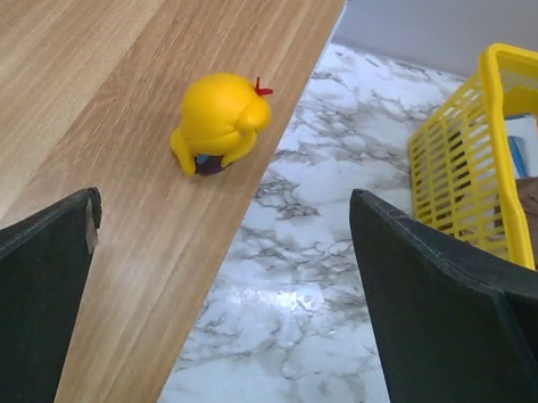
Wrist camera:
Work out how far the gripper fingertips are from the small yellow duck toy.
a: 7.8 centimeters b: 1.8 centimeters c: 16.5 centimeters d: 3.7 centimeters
d

